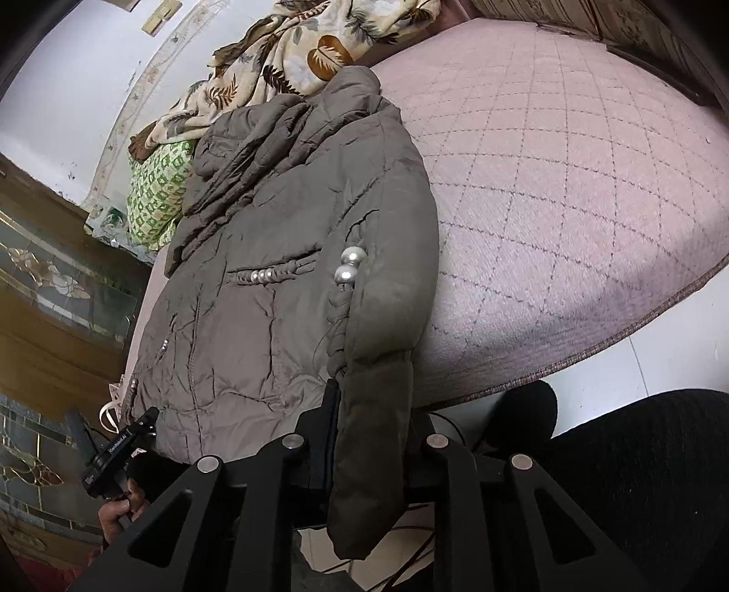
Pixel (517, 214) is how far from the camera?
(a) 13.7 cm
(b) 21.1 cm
a
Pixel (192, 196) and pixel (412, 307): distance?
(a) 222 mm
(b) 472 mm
b
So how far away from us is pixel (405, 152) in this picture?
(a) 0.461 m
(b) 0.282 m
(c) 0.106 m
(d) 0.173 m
d
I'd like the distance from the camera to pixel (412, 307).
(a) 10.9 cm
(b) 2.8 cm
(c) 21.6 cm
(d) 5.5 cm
a
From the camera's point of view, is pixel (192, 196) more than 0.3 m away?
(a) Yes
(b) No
a
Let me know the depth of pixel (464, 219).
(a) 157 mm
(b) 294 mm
a
